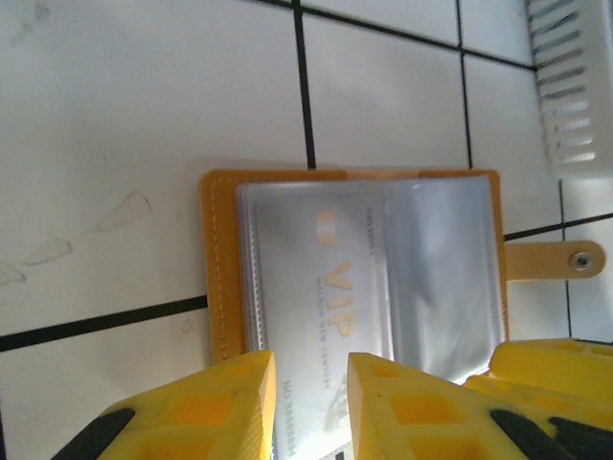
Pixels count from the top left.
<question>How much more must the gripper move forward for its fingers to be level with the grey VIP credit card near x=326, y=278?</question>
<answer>0.043 metres</answer>
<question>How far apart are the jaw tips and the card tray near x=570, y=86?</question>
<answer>0.225 metres</answer>
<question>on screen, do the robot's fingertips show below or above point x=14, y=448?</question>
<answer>Above</answer>
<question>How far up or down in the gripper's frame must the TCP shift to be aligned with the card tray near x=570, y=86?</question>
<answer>Up 0.052 metres</answer>
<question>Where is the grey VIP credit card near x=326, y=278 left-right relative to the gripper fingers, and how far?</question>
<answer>Right 0.006 metres</answer>
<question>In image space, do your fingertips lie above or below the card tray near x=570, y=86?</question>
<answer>Below</answer>
